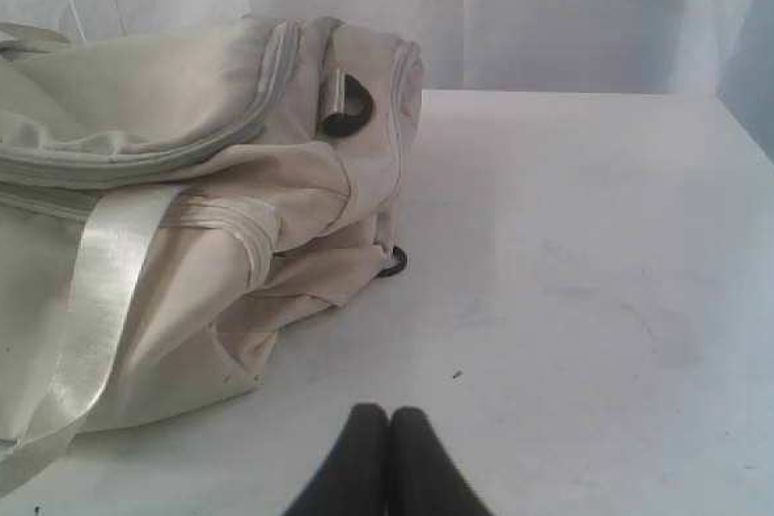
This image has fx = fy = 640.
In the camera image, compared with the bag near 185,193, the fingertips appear lower.
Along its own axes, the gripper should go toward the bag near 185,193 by 8cm left and 1cm up.
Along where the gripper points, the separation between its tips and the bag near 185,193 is 16cm.
